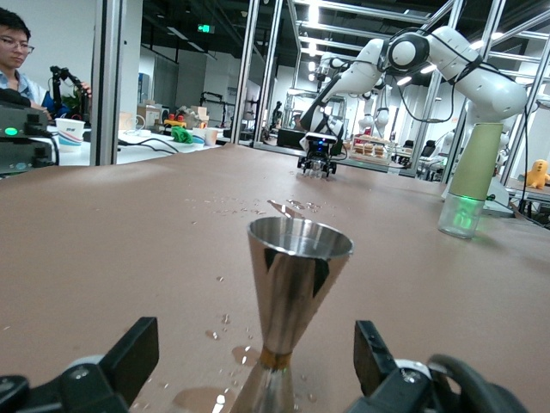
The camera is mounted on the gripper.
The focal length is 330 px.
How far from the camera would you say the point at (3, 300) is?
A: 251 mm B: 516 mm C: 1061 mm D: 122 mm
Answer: A
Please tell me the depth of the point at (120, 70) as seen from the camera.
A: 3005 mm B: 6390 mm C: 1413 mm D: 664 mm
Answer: D
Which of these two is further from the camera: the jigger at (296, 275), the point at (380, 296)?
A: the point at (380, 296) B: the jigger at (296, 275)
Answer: A
